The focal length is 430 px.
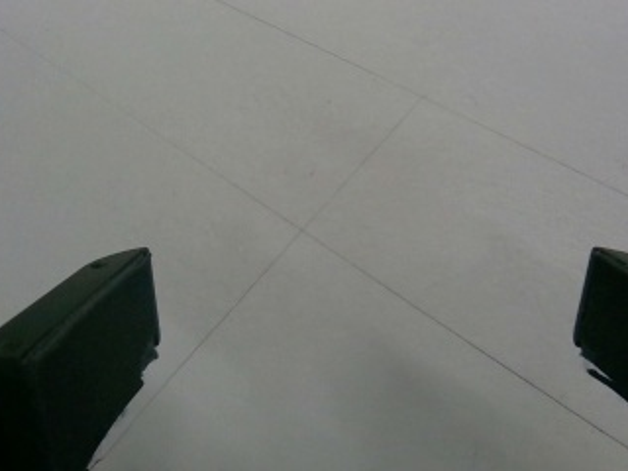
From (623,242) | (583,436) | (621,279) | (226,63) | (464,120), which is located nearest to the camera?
(621,279)

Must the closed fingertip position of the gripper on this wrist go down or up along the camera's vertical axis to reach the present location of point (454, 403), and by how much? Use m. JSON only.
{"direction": "down", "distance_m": 0.050}

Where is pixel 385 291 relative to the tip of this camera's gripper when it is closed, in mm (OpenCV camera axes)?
(16, 15, 50)

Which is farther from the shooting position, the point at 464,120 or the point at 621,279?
the point at 464,120

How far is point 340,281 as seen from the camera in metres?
0.165

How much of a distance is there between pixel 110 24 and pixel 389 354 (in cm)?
24.0

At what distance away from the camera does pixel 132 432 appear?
0.145 m

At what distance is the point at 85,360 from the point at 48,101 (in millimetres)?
207

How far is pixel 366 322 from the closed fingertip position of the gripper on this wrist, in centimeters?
5.3

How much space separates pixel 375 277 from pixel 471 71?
0.124 metres

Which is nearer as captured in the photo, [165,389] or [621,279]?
[621,279]

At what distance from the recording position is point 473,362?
0.484 feet

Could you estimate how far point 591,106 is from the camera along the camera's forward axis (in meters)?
0.198

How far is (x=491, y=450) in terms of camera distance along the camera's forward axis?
13.4 centimetres

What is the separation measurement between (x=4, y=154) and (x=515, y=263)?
0.236 metres

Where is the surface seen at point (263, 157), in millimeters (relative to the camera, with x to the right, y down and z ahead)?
(-23, -35, 196)

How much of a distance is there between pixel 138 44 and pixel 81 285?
21.2 centimetres

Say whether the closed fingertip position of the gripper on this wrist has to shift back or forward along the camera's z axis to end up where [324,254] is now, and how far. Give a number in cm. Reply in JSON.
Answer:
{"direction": "forward", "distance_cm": 6.0}

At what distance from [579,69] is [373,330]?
0.172m

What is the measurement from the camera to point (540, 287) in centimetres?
15.8

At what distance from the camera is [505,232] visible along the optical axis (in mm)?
170

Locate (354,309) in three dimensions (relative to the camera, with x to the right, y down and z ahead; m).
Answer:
(0.015, 0.028, 0.160)

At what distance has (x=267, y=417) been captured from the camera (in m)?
0.144

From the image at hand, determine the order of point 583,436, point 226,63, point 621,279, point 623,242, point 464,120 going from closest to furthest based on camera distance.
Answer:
point 621,279 → point 583,436 → point 623,242 → point 464,120 → point 226,63

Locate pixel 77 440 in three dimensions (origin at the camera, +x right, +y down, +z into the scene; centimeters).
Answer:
(-3.5, 3.0, 6.3)

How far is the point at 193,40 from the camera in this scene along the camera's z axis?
238mm

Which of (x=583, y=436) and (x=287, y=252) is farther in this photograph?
(x=287, y=252)
